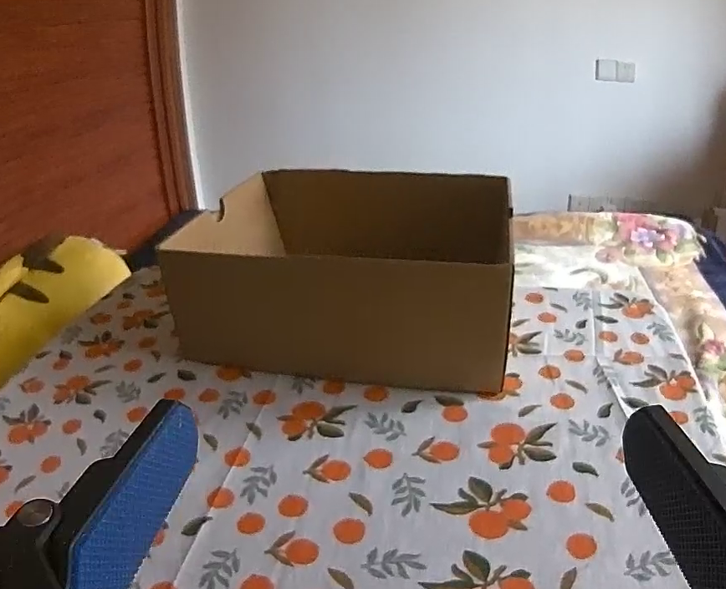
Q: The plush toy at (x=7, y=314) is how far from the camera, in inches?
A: 26.4 in
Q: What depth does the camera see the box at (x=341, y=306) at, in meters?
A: 0.407 m
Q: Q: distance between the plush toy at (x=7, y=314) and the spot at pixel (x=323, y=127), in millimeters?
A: 1761 mm
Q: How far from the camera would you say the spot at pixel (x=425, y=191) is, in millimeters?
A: 580 mm
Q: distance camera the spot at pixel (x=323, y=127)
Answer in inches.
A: 86.7 in
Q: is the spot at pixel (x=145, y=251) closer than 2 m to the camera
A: yes
